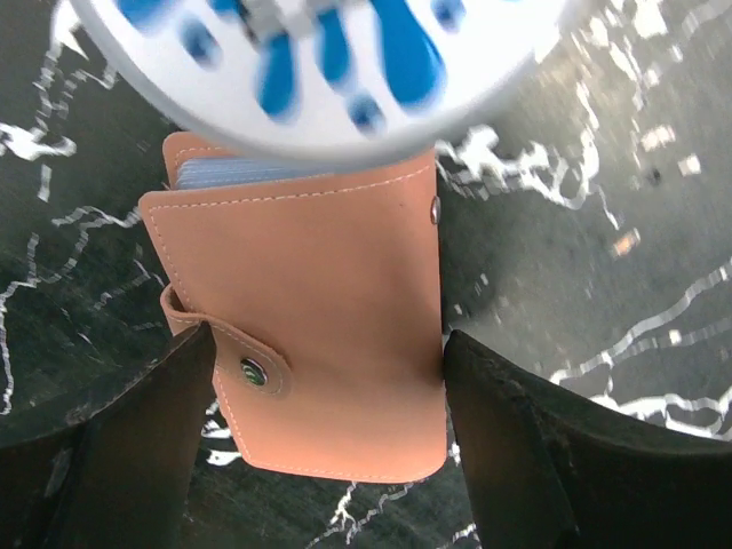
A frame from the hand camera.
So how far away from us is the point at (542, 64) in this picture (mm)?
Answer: Its depth is about 122 millimetres.
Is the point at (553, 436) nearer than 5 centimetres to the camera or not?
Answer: No
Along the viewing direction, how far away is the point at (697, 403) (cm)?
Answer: Somewhere near 16.5 centimetres.
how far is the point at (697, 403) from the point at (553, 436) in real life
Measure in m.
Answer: They're about 0.121 metres apart.
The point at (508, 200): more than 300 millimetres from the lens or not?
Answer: No
